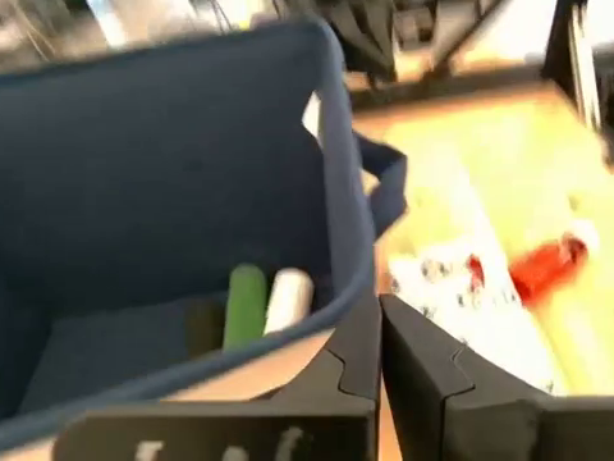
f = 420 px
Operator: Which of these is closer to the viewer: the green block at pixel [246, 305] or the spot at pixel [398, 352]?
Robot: spot at pixel [398, 352]
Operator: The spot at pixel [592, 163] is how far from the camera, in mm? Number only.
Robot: 474
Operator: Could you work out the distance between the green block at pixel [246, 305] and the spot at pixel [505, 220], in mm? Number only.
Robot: 296
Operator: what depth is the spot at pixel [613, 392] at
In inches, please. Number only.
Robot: 12
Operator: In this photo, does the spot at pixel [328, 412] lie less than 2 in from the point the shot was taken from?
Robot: yes
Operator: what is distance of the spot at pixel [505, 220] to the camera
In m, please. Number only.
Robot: 0.45
